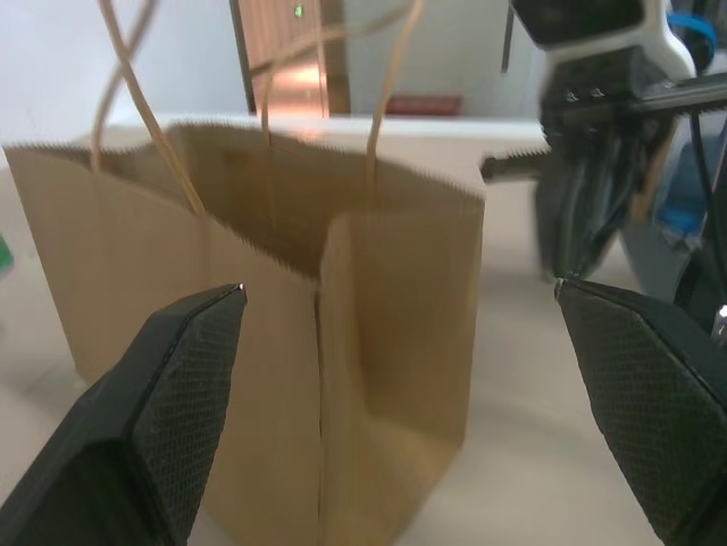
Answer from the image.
Q1. Give me the difference in range between the surface at [215, 248] and the surface at [178, 455], the first being farther. Answer in a sentence.
A1. The difference in camera distance, the surface at [215, 248] minus the surface at [178, 455], is 7.3 cm.

Q2. How far does the camera sit from the surface at [312, 315]? Answer in a sentence.
A2. Measured from the camera, the surface at [312, 315] is 11.5 cm away.

Q3. The surface at [588, 98] or the surface at [176, 495], which one's closer? Answer in a sentence.
A3. Looking at the surface at [176, 495] and the surface at [588, 98], what sits nearer the lens is the surface at [176, 495].

Q4. Depth reading at the surface at [673, 90]? Answer in a sentence.
A4. Relative to the camera, the surface at [673, 90] sits at a depth of 18.2 cm.

Q5. depth of the surface at [428, 510]
Answer in a sentence.
A5. Looking through the camera, the surface at [428, 510] is about 20.6 cm away.

Q6. Work out how far the surface at [215, 248] is from the surface at [312, 315]. Answer in a sentence.
A6. The distance from the surface at [215, 248] to the surface at [312, 315] is 4.4 cm.

